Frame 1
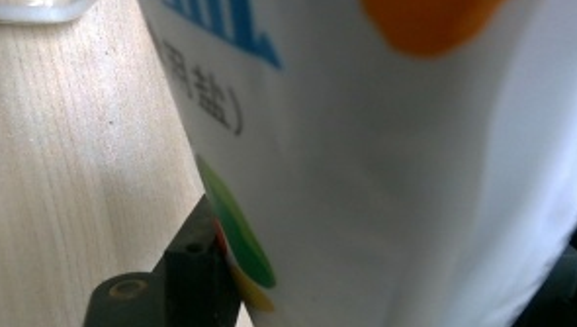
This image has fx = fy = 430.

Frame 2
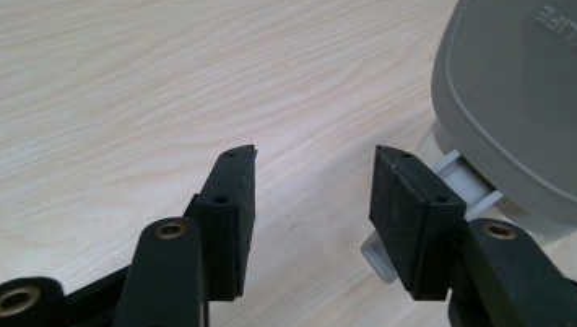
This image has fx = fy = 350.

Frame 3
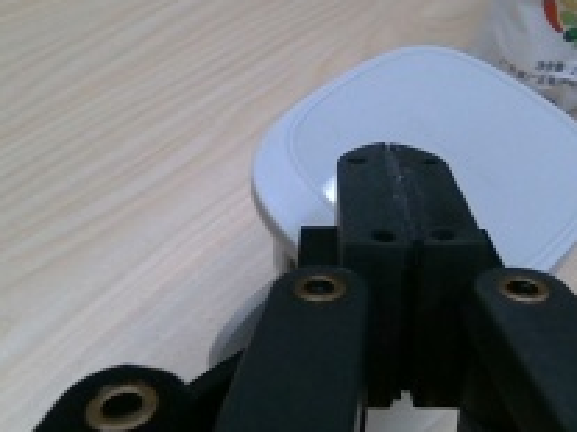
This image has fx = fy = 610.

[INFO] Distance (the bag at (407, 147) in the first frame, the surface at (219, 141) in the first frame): 0.9 inches.
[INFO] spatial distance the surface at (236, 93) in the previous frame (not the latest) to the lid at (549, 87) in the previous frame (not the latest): 7.8 inches.
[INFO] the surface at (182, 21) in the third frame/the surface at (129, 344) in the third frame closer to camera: The surface at (129, 344) in the third frame.
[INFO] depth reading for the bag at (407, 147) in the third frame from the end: 1.6 inches.
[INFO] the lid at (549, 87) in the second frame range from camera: 3.6 inches.
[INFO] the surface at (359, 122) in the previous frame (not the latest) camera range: 10.0 inches.
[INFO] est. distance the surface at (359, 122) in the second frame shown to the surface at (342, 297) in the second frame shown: 4.9 inches.
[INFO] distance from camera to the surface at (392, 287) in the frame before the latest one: 7.4 inches.
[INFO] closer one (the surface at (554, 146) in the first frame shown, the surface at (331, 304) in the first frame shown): The surface at (554, 146) in the first frame shown.
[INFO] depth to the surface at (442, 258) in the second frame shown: 3.3 inches.
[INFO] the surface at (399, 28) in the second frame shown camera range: 13.0 inches.
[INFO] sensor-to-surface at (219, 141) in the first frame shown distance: 2.1 inches.
